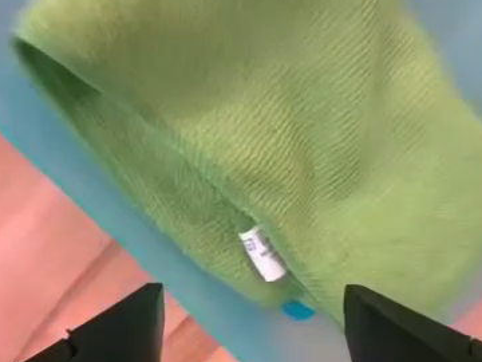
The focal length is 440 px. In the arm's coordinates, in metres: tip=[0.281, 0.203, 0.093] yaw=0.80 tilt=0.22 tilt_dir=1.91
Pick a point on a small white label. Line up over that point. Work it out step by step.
Small white label: pixel (261, 254)
Going straight down, the gripper lands at: (232, 264)
Gap right in the picture: about 0.009 m
Gap up in the picture: about 0.004 m
Picture right, in the arm's axes = (cos(yaw), sin(yaw)) = (cos(0.80), sin(0.80)) = (0.697, 0.717)
Picture up, in the arm's axes = (-sin(yaw), cos(yaw)) = (-0.717, 0.697)
Move = gap right * picture right + gap up * picture up = 0.009 * (0.697, 0.717) + 0.004 * (-0.717, 0.697) = (0.003, 0.009) m
New position = tip + move = (0.281, 0.203) + (0.003, 0.009) = (0.284, 0.212) m
Distance to move = sqrt(0.003^2 + 0.009^2) = 0.009 m
Lined up to begin with (within 0.02 m)? 0.009 < 0.02, so yes
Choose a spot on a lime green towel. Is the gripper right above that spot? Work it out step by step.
Lime green towel: pixel (319, 157)
Going straight down, the gripper lands at: (232, 264)
Gap right in the picture: about 0.029 m
Gap up in the picture: about 0.036 m
Picture right, in the arm's axes = (cos(yaw), sin(yaw)) = (cos(0.80), sin(0.80)) = (0.697, 0.717)
Picture up, in the arm's axes = (-sin(yaw), cos(yaw)) = (-0.717, 0.697)
Move = gap right * picture right + gap up * picture up = 0.029 * (0.697, 0.717) + 0.036 * (-0.717, 0.697) = (-0.006, 0.046) m
New position = tip + move = (0.281, 0.203) + (-0.006, 0.046) = (0.275, 0.249) m
Distance to move = sqrt((-0.006)^2 + 0.046^2) = 0.046 m
Lined up (within 0.02 m)? 0.046 >= 0.02, so no
